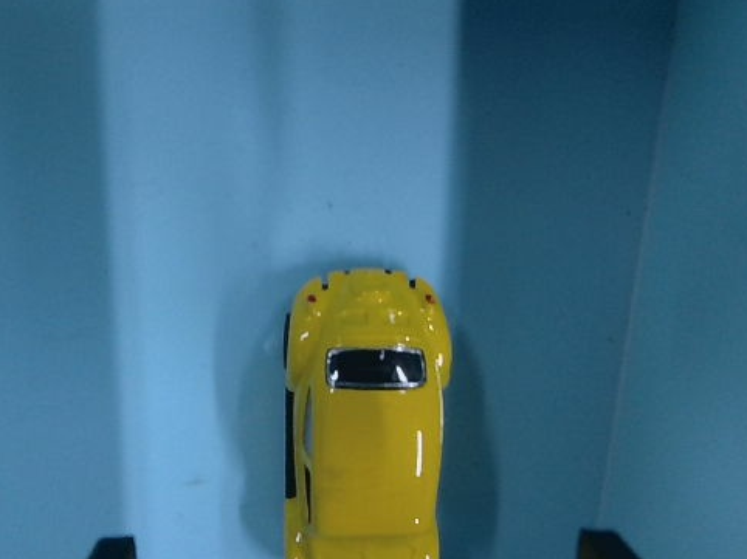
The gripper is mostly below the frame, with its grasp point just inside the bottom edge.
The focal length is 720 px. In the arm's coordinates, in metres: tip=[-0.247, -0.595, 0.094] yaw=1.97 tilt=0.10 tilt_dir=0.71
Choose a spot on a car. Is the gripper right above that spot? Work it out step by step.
Car: pixel (366, 336)
Where the gripper would land: (338, 471)
Gap right in the image ≈ 0.009 m
Gap up in the image ≈ 0.037 m
Image right, in the arm's axes = (cos(yaw), sin(yaw)) = (cos(1.97), sin(1.97)) = (-0.389, 0.921)
Image up, in the arm's axes = (-sin(yaw), cos(yaw)) = (-0.921, -0.389)
Move = gap right × image right + gap up × image up = 0.009 × (-0.389, 0.921) + 0.037 × (-0.921, -0.389) = (-0.038, -0.006) m
Goal = tip + move = (-0.247, -0.595) + (-0.038, -0.006) = (-0.285, -0.601) m
Length of the move = √((-0.038)² + (-0.006)²) = 0.038 m
Lined up (within 0.02 m)? 0.038 ≥ 0.02, so no
